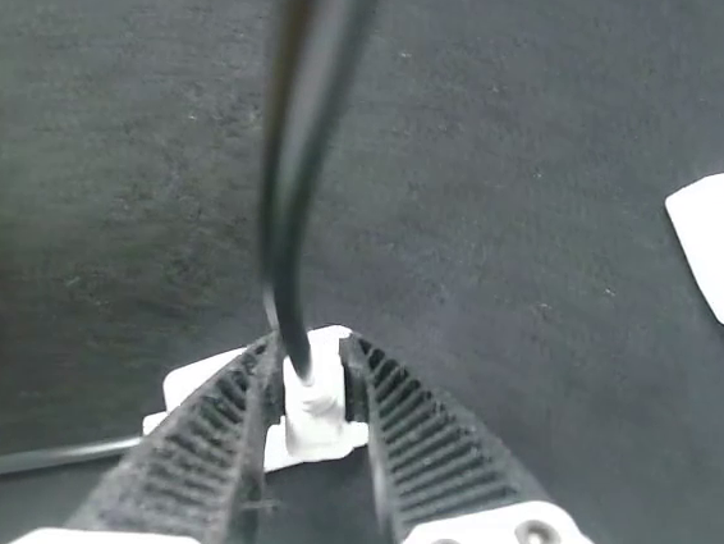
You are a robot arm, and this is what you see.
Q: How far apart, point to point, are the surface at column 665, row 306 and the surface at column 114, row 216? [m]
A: 0.167m
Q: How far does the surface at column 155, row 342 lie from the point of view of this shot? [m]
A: 0.151m
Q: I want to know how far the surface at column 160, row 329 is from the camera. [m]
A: 0.152m
